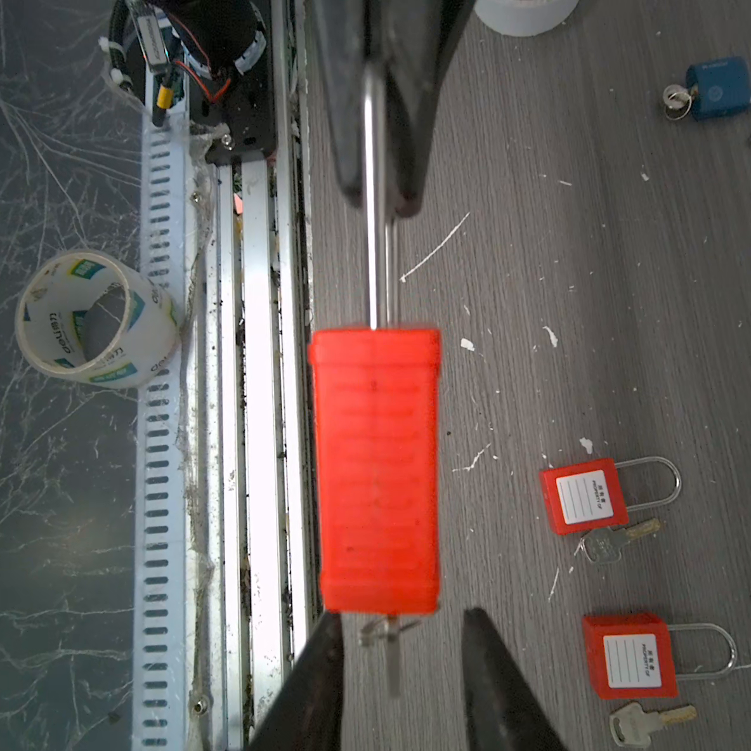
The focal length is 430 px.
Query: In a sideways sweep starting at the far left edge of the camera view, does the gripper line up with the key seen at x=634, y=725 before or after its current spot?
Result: After.
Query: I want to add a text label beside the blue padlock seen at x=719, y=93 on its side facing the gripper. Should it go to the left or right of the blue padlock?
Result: Left.
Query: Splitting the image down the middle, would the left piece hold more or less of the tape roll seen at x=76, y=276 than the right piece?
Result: More.
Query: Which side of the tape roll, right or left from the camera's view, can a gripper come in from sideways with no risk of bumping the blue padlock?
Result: Left.
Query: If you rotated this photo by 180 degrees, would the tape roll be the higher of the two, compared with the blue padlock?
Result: Yes.
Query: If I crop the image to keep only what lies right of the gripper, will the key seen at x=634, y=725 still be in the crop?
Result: Yes.
